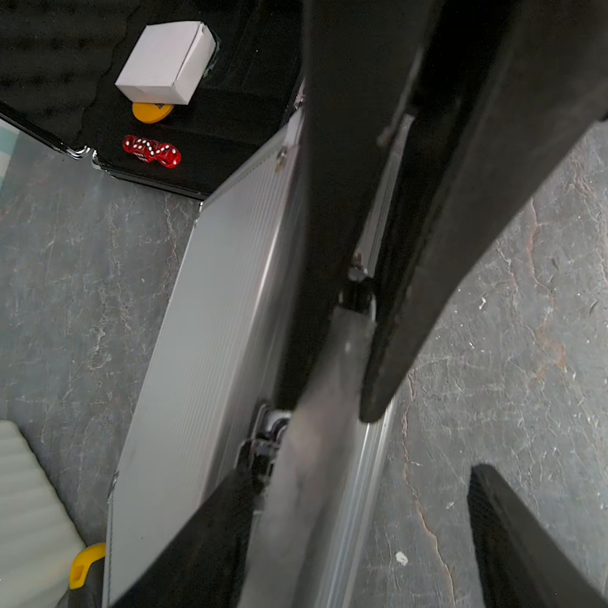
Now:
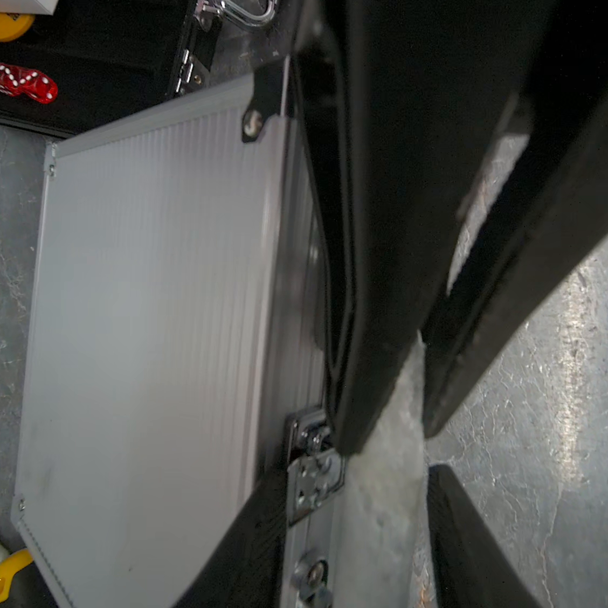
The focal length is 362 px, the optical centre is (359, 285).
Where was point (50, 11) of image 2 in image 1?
[186, 102]
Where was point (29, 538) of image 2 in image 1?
[117, 523]
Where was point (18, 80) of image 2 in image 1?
[155, 151]
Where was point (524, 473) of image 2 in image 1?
[572, 525]
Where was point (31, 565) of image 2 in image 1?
[105, 557]
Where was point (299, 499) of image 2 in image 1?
moved
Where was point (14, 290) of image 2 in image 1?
[124, 313]
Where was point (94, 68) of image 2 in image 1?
[211, 143]
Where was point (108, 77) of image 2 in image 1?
[221, 149]
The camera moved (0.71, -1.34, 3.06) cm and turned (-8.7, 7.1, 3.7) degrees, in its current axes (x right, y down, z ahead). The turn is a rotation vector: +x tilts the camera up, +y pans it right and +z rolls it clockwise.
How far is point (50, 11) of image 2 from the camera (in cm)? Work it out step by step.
Match in image 1: (186, 102)
Lens distortion: small, but non-square pixels can throw off triangulation
Depth by eye ≈ 25.1 cm
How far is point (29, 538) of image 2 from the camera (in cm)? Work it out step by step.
Match in image 1: (117, 523)
Lens distortion: small, but non-square pixels can throw off triangulation
Depth by eye ≈ 20.0 cm
